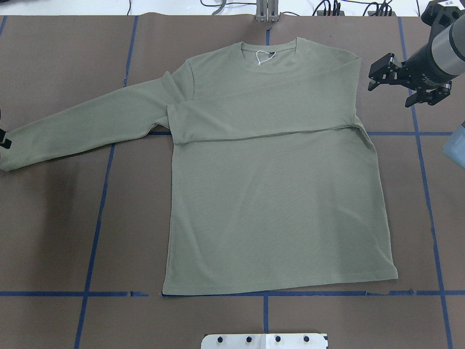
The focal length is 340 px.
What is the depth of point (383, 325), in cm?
73.5
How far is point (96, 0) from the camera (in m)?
1.200
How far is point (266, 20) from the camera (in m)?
1.024
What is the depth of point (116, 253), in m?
0.787
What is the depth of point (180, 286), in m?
0.755
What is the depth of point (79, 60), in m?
0.976
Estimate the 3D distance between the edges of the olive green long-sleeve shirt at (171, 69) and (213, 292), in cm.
60.9
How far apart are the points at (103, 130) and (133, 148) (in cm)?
10.0
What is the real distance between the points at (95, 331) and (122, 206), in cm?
27.7
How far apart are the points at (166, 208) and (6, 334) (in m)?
0.413
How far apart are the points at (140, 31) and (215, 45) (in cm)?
23.1
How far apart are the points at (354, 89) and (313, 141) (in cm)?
19.5
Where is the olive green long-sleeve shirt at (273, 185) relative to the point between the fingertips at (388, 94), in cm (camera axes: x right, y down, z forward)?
-24.6, 19.8, 13.0
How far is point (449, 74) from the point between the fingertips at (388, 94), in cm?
17.7
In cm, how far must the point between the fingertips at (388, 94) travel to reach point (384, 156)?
20.8
